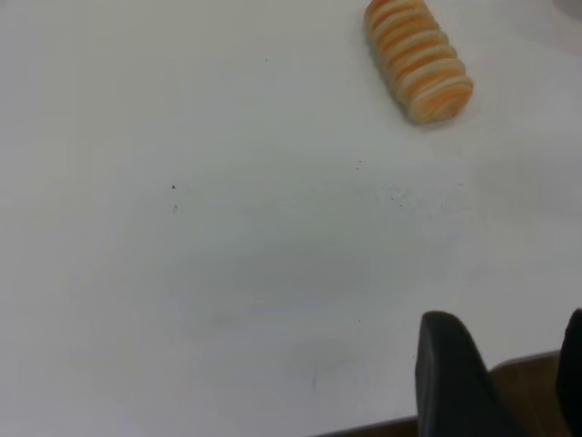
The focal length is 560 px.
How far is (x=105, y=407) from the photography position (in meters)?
0.417

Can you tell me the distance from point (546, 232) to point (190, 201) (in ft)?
0.980

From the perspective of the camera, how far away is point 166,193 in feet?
1.641

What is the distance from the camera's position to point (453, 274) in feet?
1.448

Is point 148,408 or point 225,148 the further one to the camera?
point 225,148

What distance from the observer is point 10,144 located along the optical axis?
1.769 feet

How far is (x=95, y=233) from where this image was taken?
1.600ft

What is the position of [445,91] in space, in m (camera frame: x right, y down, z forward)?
(0.126, -0.114, 0.476)

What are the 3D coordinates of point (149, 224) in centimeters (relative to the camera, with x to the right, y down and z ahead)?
(-12.9, -0.1, 48.7)

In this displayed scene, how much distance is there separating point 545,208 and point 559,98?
11.7 centimetres

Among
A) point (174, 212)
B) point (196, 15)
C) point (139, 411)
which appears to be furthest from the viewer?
point (196, 15)

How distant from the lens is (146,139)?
529mm

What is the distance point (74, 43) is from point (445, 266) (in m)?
0.444

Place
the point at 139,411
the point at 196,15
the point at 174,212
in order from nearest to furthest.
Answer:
the point at 139,411
the point at 174,212
the point at 196,15

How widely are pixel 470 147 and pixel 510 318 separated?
0.518 feet

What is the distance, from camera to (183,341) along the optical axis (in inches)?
17.12

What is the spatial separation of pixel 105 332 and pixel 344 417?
0.197m

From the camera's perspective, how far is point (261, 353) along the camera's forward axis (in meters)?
0.425

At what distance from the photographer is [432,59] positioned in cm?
48.6

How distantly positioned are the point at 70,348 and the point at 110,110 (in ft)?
0.771

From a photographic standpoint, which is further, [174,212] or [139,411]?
[174,212]

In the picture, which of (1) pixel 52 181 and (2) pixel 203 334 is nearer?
(2) pixel 203 334

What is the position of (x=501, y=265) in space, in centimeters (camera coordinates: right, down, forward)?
(16.1, 3.2, 44.2)
